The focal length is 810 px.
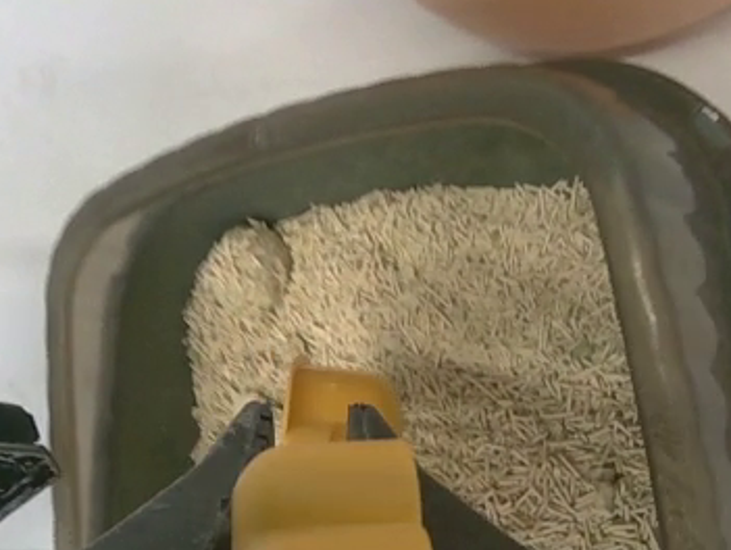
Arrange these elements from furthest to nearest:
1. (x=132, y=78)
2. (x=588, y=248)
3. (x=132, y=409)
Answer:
(x=132, y=78) → (x=132, y=409) → (x=588, y=248)

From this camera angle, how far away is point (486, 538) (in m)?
0.086

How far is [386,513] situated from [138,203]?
218mm

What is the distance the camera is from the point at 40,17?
1.739 feet

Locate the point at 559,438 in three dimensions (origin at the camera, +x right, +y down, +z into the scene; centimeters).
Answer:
(6.7, 5.7, 28.3)

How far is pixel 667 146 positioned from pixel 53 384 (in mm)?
221

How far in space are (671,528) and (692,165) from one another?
94mm

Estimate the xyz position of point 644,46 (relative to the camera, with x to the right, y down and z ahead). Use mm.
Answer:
(102, -83, 308)

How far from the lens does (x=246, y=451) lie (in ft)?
0.370

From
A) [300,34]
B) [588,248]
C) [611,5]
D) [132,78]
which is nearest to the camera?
[611,5]

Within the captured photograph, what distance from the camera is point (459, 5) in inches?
11.22

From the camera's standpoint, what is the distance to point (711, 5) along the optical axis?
0.914 feet

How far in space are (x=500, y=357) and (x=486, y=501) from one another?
5.2 centimetres

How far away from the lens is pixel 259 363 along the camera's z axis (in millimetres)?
361

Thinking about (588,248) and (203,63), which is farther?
(203,63)

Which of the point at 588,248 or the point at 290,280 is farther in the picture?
the point at 290,280

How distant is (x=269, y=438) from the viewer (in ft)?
0.402

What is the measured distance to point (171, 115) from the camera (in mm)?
442

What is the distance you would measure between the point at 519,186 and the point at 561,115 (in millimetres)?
119

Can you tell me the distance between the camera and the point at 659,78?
9.46 inches

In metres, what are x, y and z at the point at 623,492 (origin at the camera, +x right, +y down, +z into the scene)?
(0.085, 0.072, 0.268)

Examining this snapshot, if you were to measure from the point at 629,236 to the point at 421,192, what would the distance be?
15.3 centimetres

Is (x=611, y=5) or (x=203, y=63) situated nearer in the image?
(x=611, y=5)
